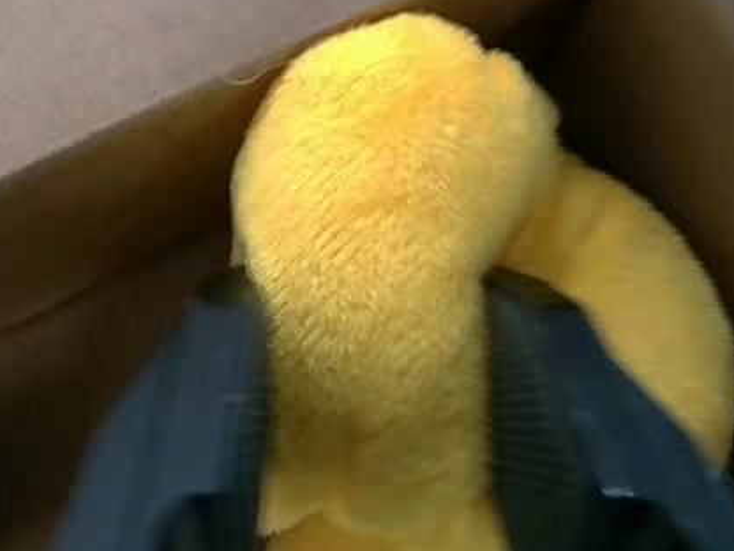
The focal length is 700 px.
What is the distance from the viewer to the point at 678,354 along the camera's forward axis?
0.350 feet

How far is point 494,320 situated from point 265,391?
2.7 centimetres

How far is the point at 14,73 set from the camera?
97 mm

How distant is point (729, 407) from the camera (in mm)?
110

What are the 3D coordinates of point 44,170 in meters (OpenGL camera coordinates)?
(-0.046, 0.015, -0.096)

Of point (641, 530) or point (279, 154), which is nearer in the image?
point (641, 530)

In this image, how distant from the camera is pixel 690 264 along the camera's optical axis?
0.374 ft

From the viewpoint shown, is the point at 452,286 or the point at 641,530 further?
the point at 452,286

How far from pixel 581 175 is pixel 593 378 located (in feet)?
0.169

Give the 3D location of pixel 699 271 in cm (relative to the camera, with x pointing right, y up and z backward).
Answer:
(5.3, 0.1, -11.5)

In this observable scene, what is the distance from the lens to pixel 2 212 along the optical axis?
0.330 feet

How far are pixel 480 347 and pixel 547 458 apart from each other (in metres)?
0.018

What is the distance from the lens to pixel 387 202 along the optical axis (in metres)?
0.088

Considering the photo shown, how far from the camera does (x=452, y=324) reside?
8.6 cm

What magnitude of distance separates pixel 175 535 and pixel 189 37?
0.234ft

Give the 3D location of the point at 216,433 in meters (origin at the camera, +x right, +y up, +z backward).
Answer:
(-0.014, -0.014, -0.064)

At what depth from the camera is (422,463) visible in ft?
0.286

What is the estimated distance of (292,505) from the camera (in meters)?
0.091

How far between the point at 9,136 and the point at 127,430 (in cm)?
5.4

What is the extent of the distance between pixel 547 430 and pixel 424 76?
0.151 feet

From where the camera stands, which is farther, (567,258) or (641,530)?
(567,258)
